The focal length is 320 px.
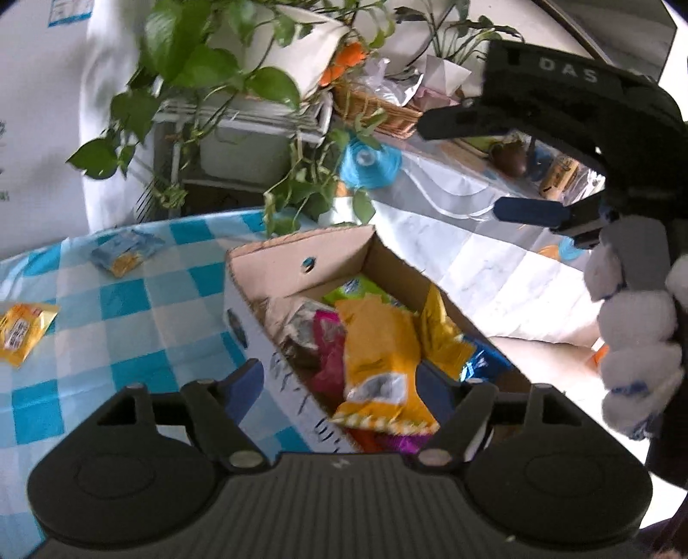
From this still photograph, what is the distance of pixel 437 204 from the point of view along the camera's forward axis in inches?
21.41

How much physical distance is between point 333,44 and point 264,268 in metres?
0.32

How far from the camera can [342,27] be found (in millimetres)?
312

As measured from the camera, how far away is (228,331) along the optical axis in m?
0.30

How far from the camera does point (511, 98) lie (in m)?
0.09

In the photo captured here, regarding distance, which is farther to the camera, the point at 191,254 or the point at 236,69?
the point at 191,254

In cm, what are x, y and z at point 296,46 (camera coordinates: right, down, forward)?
(-5.2, -28.7, 29.7)

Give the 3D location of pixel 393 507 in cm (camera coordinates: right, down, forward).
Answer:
(0.9, 3.8, 4.6)

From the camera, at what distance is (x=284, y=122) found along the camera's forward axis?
362mm

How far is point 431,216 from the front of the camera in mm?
563

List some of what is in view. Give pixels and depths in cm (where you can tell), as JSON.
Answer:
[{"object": "cardboard box", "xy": [275, 275], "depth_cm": 30.9}, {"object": "blue-checked table", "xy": [129, 318], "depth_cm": 26.8}, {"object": "blue-yellow pack", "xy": [125, 254], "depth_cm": 31.6}, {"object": "yellow pack", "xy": [22, 331]}]

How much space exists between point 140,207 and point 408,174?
1.630 ft

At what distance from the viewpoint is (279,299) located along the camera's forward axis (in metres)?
0.32

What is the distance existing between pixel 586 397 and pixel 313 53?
1238mm

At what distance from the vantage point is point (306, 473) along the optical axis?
55 mm

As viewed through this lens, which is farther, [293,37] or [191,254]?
[191,254]

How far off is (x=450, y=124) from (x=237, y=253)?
197mm

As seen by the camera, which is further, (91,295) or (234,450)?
(91,295)
